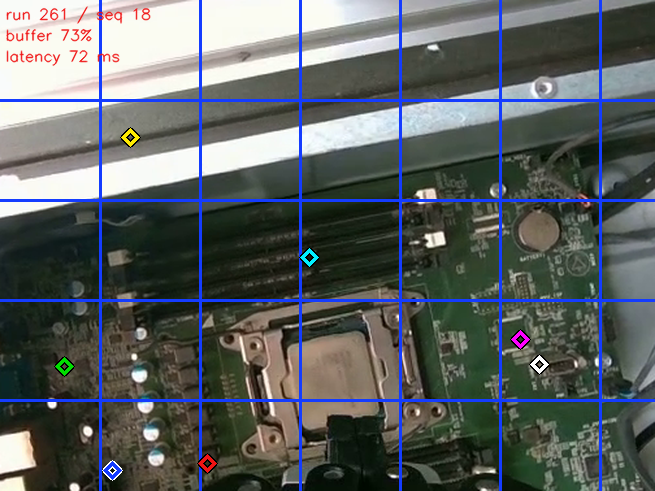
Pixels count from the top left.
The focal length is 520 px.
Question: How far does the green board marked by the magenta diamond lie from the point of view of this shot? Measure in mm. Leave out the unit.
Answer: 259

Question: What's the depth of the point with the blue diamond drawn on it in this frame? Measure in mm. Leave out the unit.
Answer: 254

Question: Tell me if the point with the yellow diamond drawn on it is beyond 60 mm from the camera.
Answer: yes

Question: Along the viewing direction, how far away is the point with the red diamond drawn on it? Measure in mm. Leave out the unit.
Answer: 253

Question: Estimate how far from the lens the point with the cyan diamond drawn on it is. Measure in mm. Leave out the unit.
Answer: 255

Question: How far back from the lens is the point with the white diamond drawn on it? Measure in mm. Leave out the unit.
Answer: 257

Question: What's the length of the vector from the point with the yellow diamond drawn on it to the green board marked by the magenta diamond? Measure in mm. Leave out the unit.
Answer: 217

